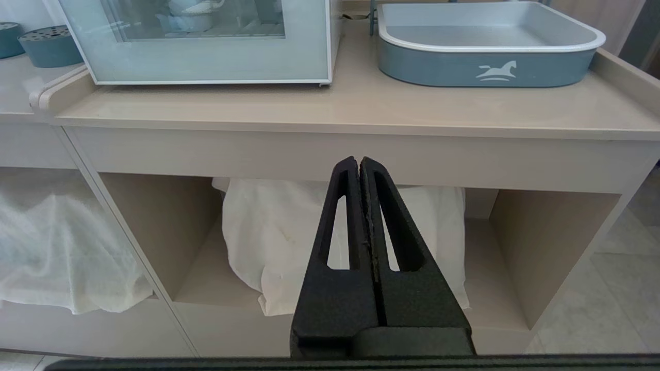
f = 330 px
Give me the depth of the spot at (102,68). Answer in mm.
514 millimetres
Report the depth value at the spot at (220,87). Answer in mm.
536 millimetres
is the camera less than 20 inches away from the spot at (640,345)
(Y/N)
N
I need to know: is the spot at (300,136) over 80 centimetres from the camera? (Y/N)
N
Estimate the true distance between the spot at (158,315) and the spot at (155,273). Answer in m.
0.184 metres
